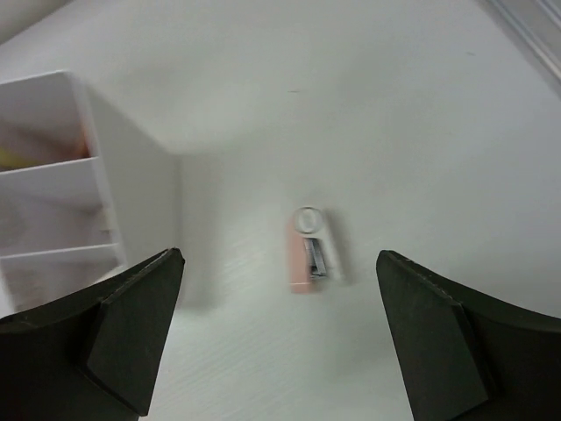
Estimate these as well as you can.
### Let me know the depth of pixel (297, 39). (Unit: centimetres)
Roughly 32.8 centimetres.

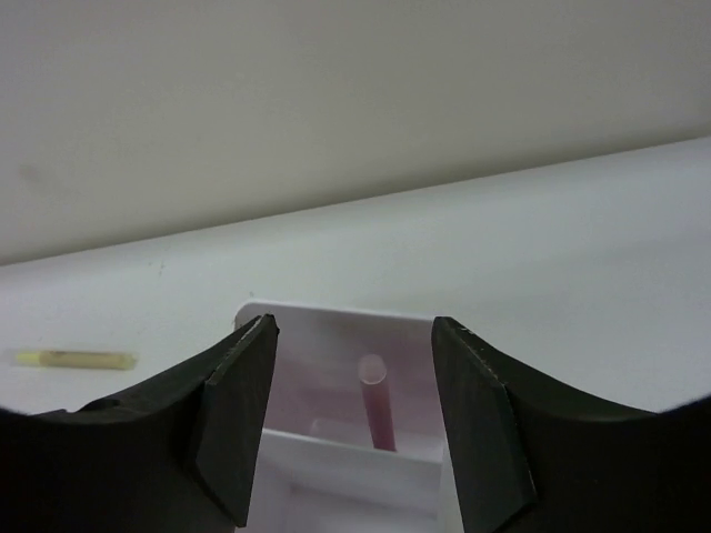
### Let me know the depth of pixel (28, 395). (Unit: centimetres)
Roughly 34.1 centimetres.

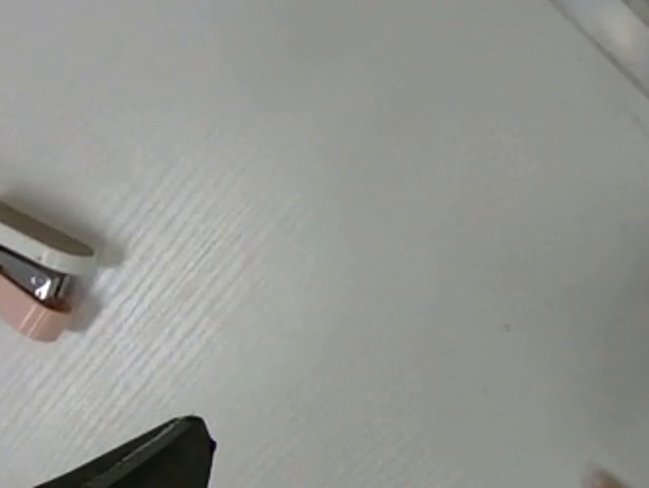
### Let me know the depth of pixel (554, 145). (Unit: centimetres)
Roughly 29.7 centimetres.

